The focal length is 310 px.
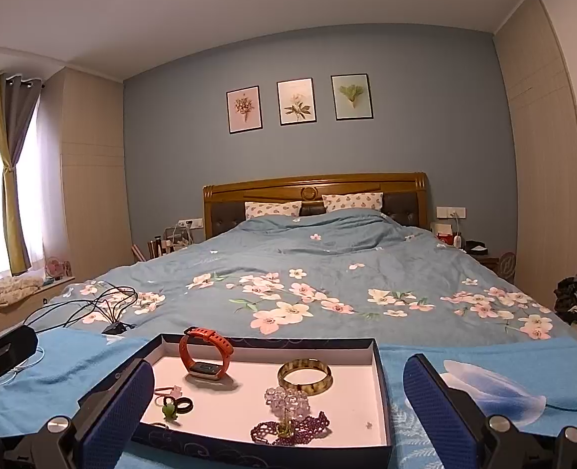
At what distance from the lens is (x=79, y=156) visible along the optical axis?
2.207 m

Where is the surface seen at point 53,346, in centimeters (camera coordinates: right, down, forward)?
(-41.8, 18.3, 40.0)

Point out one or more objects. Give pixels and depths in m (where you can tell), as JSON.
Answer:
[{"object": "orange watch", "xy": [208, 333], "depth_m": 0.331}, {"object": "green-brown bangle", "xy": [306, 387]}, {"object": "shallow dark blue box", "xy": [266, 455], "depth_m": 0.188}]

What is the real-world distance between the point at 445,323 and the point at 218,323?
50.6 cm

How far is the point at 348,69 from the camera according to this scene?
224.7 centimetres

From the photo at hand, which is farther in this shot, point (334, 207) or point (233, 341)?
point (334, 207)

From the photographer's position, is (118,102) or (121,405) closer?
(121,405)

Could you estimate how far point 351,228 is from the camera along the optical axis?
1.910 meters

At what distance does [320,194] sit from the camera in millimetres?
2334

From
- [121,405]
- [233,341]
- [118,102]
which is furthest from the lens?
[118,102]

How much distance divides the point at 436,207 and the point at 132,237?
2.854m

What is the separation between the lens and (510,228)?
2.101 meters

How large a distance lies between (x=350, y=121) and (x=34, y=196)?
277.0cm

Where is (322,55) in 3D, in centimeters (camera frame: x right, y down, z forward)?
(29.2, -152.3, 227.6)

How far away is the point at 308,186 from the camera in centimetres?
236.5

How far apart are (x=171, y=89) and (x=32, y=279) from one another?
6.900 feet

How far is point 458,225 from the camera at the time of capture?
221.2 cm

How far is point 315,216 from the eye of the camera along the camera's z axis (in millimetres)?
2111
